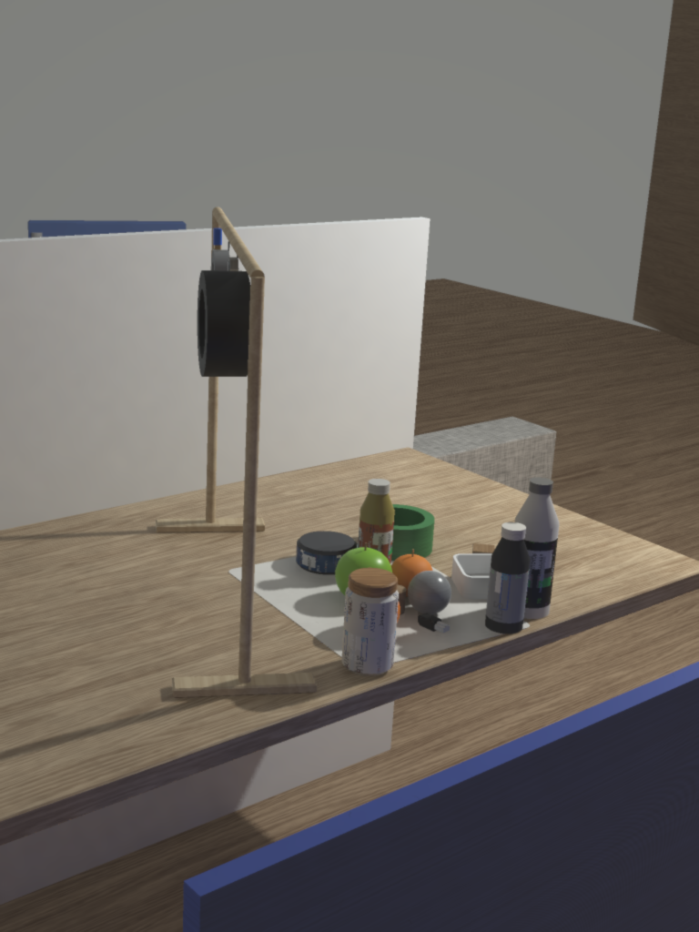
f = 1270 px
Prompt: please estimate depth for the can at (x=322, y=551)
Response: 1.75 m.

Prompt: What depth does the camera see the bottle at (x=508, y=581) at?
Response: 1.59 m.

Prompt: Note to self: check how much farther the spot at pixel (x=674, y=528) is from the camera than the spot at pixel (x=549, y=518).
Response: 2.24 m.

